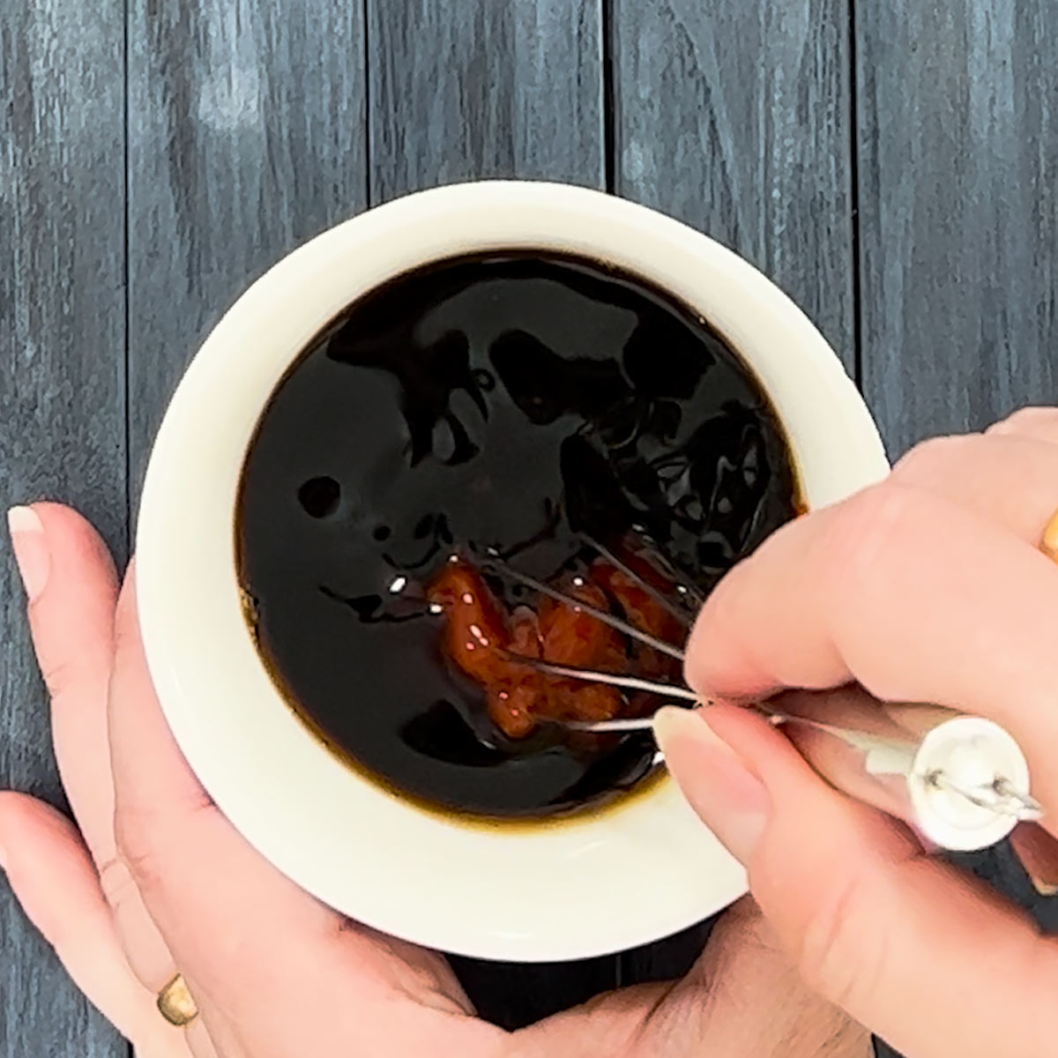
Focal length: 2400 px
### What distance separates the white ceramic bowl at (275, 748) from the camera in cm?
roughly 34.5 centimetres

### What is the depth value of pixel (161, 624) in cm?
roughly 33.2 centimetres

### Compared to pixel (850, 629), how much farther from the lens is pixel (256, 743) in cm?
roughly 6.7 centimetres

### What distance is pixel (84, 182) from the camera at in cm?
roughly 39.6 centimetres

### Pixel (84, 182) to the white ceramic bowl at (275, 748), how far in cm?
roughly 10.9 centimetres

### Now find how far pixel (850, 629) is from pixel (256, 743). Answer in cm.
roughly 10.3 centimetres

